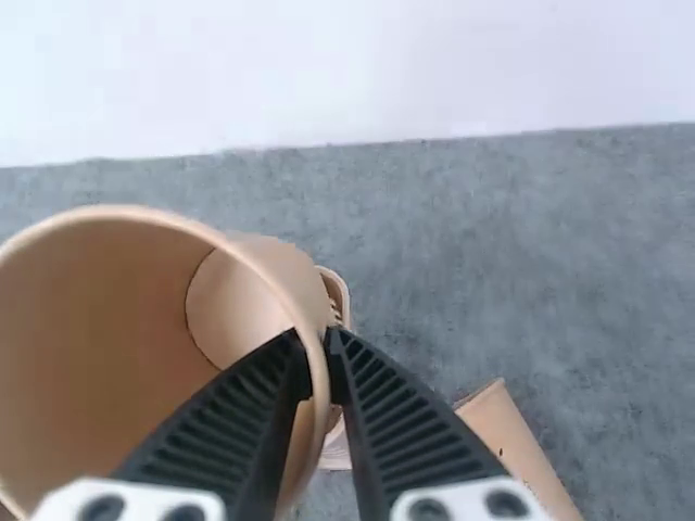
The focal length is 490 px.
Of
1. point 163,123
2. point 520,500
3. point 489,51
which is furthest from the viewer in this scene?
point 163,123

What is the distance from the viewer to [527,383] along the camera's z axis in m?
0.330

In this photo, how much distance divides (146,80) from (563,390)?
1.231ft

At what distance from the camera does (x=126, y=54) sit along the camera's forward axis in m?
0.354

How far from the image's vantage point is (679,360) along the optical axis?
0.322 metres

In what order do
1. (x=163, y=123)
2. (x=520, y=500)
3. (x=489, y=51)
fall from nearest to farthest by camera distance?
(x=520, y=500), (x=489, y=51), (x=163, y=123)

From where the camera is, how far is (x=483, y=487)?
7.7 cm

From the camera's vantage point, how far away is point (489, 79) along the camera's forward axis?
366 millimetres

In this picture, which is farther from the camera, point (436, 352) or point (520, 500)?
point (436, 352)

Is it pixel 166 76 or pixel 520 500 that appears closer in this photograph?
pixel 520 500

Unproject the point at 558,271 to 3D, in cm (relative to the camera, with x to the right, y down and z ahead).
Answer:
(14.9, 0.8, 36.4)

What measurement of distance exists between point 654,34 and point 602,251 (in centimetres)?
15.1

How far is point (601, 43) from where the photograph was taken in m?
0.335

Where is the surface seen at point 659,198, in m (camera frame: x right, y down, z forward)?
(0.234, -0.049, 0.381)

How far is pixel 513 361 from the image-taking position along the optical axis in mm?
338

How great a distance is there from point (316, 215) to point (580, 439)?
0.846ft

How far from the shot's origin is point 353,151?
447mm

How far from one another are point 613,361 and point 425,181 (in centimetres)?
20.0

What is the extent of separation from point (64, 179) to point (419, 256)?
0.365 meters

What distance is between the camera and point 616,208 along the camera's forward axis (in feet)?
1.253

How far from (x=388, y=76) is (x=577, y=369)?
0.811 ft

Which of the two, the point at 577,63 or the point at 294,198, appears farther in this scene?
the point at 294,198

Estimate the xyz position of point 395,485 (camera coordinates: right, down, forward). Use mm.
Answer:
(6, 37, 81)
